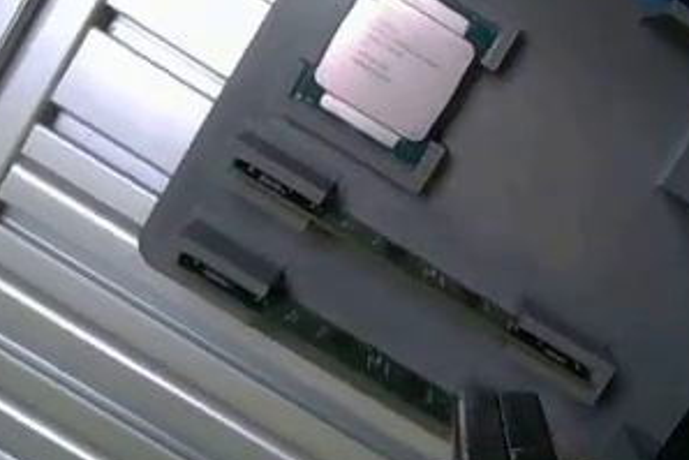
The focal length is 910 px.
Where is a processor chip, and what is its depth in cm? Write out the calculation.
Pixel: (394, 65)
Edge pixels: (338, 30), (452, 99)
Apparent span = √((452 − 338)² + (99 − 30)²) = 133 px
Actual span ≈ 4.3 cm
Depth = focal length × actual span ÷ apparent span = 910 × 4.3 ÷ 133 = 29.4 cm
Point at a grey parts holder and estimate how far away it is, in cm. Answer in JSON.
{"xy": [537, 246], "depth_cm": 31.4}
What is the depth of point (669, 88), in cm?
30.8
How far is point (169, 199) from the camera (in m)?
0.317
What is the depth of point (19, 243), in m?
0.326
